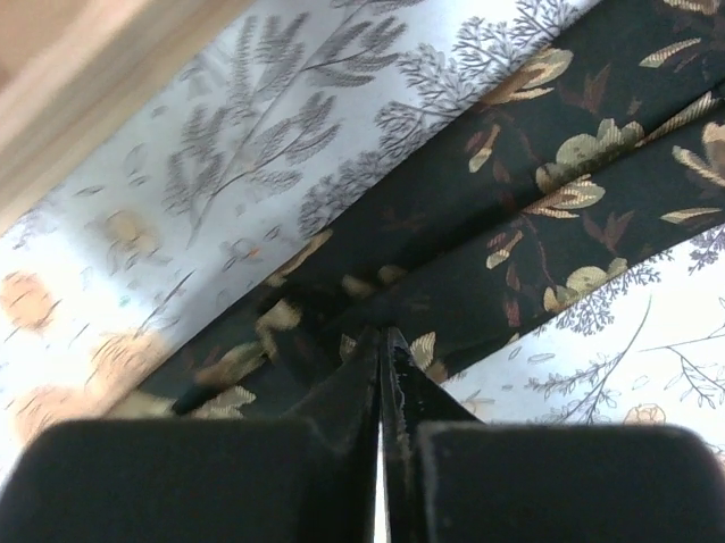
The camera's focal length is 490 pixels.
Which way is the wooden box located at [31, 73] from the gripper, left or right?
left
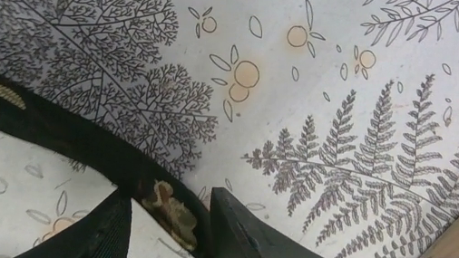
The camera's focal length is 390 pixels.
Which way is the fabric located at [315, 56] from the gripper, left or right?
right
